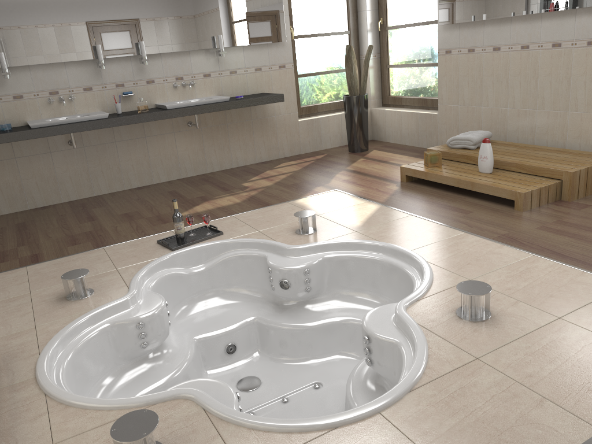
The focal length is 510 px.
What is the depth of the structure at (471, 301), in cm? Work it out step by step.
Edge pixels: (473, 280), (473, 321)
Actual size ≈ 18.6 cm
Apparent size = 321 - 280 = 41 px
Depth = focal length * actual size / apparent size = 510 * 18.6 / 41 = 231.4 cm
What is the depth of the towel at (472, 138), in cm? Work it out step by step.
Edge pixels: (446, 142), (491, 137)
Actual size ≈ 41.5 cm
Apparent size = sqrt((491 - 446)^2 + (142 - 137)^2) = 45 px
Depth = focal length * actual size / apparent size = 510 * 41.5 / 45 = 470.3 cm
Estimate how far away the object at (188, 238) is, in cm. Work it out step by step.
Edge pixels: (163, 246), (217, 229)
Actual size ≈ 40.8 cm
Apparent size = sqrt((217 - 163)^2 + (246 - 229)^2) = 57 px
Depth = focal length * actual size / apparent size = 510 * 40.8 / 57 = 365.1 cm
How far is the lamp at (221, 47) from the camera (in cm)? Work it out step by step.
Edge pixels: (219, 35), (222, 56)
Actual size ≈ 22.8 cm
Apparent size = sqrt((222 - 219)^2 + (56 - 35)^2) = 21 px
Depth = focal length * actual size / apparent size = 510 * 22.8 / 21 = 553.7 cm
